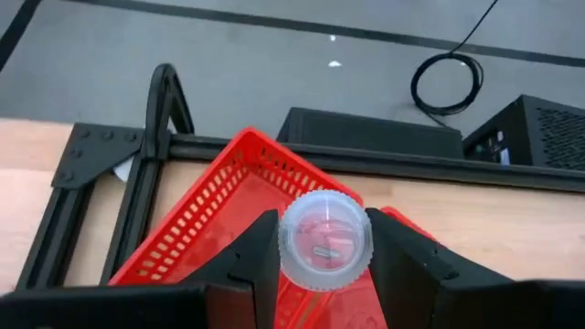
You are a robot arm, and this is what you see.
Given the small white bottle located at (x=324, y=239) and pixel (x=568, y=201), return the one farther from the camera.
=> pixel (x=568, y=201)
Can you see whether pixel (x=220, y=71) or pixel (x=166, y=92) is farther from the camera?
=> pixel (x=220, y=71)
Is pixel (x=430, y=97) or pixel (x=399, y=171) the nearer one?
=> pixel (x=399, y=171)
